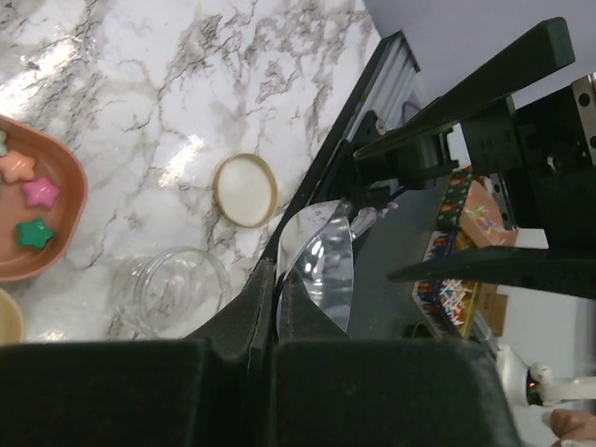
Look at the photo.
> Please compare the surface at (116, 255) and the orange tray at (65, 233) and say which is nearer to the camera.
the orange tray at (65, 233)
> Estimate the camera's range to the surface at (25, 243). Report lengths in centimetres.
25.7 cm
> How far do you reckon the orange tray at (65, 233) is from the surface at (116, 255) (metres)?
0.059 m
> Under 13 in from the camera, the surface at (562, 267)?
yes
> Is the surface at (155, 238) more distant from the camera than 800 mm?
no
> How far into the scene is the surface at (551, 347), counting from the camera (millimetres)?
2061 mm
